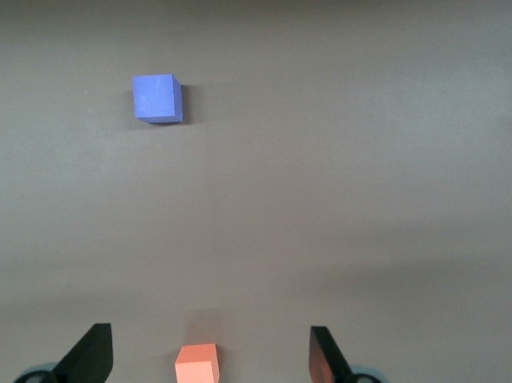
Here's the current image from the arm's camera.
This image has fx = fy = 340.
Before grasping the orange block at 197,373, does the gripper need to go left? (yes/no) Yes.
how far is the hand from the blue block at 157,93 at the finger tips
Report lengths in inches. Roughly 16.4 in.
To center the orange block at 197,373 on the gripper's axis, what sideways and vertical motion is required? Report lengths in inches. 1.9 in left; 10.0 in down.
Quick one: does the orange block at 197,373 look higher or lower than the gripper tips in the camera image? Lower.
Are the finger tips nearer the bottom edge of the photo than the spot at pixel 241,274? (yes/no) Yes.
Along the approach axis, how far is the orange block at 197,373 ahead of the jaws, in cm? Roughly 35.9 cm.
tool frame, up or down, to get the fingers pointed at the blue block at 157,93 Up.
